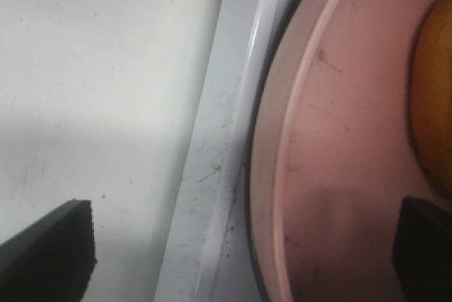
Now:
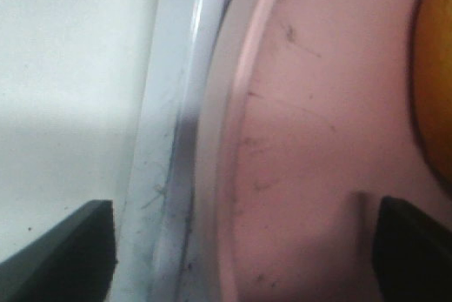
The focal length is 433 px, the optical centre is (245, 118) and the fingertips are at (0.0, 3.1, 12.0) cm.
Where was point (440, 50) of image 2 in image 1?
[432, 72]
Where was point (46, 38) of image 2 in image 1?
[128, 46]
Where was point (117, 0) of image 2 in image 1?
[183, 18]
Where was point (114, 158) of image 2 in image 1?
[173, 145]
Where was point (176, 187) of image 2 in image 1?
[229, 165]
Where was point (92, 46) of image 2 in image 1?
[162, 54]
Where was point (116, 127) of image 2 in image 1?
[176, 122]
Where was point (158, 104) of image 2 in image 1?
[216, 103]
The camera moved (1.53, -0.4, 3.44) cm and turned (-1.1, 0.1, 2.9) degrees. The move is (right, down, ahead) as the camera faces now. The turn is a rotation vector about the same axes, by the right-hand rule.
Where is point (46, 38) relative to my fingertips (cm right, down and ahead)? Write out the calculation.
In image 1: (128, 46)
Lens distortion: small
Without the rotation = (128, 46) rotated by (1.1, -0.1, -2.9) degrees = (123, 43)
Parallax in x = 123 − 46 = 77 px
Pixels from centre = 123 − 245 = -122 px
Depth = (focal length × move right − pixels from centre × move ahead) ÷ parallax = (433 × 1.53 − (-122) × 3.44) ÷ 77 = (662.49 − (-419.68)) ÷ 77 = 1082.17 ÷ 77 = 14.1 cm
Right of the camera = (x − centre x) × depth ÷ focal length = (46 − 245) × 14.1 ÷ 433 = -6.5 cm
Down from the camera = (y − centre y) × depth ÷ focal length = (38 − 118) × 14.1 ÷ 433 = -2.6 cm
From the fingertips = (right, down, depth) − fingertips = (-6.5, -2.6, 14.1) − (0.0, 3.1, 12.0) = (-6.5, -5.7, 2.1) cm
Is that point where the fingertips would close? no
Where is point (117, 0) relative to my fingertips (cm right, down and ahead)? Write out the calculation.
In image 1: (183, 18)
Lens distortion: small
Without the rotation = (183, 18) rotated by (1.1, -0.1, -2.9) degrees = (177, 12)
Parallax in x = 177 − 117 = 60 px
Pixels from centre = 177 − 245 = -68 px
Depth = (focal length × move right − pixels from centre × move ahead) ÷ parallax = (433 × 1.53 − (-68) × 3.44) ÷ 60 = (662.49 − (-233.92)) ÷ 60 = 896.41 ÷ 60 = 14.9 cm
Right of the camera = (x − centre x) × depth ÷ focal length = (117 − 245) × 14.9 ÷ 433 = -4.4 cm
Down from the camera = (y − centre y) × depth ÷ focal length = (0 − 118) × 14.9 ÷ 433 = -4.1 cm
From the fingertips = (right, down, depth) − fingertips = (-4.4, -4.1, 14.9) − (0.0, 3.1, 12.0) = (-4.4, -7.2, 2.9) cm
Is that point where the fingertips would close? no
